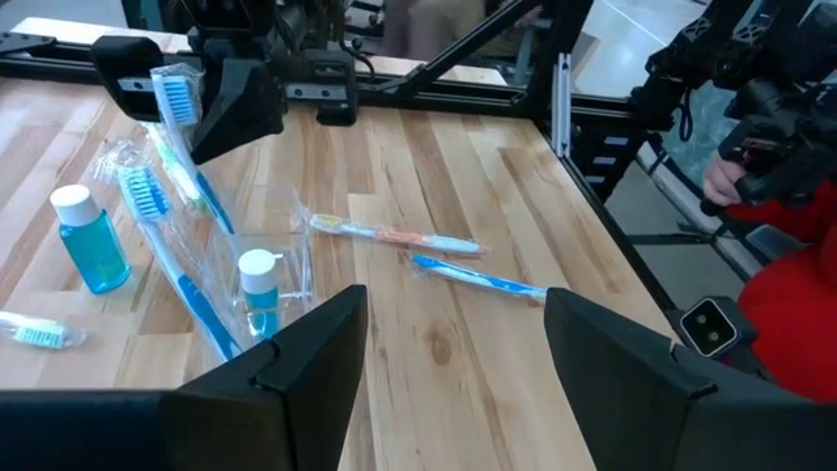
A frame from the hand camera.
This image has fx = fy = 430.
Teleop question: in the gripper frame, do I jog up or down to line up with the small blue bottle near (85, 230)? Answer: Down.
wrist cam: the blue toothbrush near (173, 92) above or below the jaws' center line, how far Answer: Up: 5.2 cm.
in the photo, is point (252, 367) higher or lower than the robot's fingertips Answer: Lower.
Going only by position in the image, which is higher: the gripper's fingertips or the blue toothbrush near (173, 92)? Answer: The blue toothbrush near (173, 92).
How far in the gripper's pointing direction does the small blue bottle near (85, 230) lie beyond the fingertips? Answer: 18.6 cm.
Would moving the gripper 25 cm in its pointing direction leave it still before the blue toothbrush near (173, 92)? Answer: No.
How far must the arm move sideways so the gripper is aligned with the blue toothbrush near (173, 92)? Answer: Left: 15.8 cm.
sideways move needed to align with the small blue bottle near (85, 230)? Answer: Left: 25.1 cm.
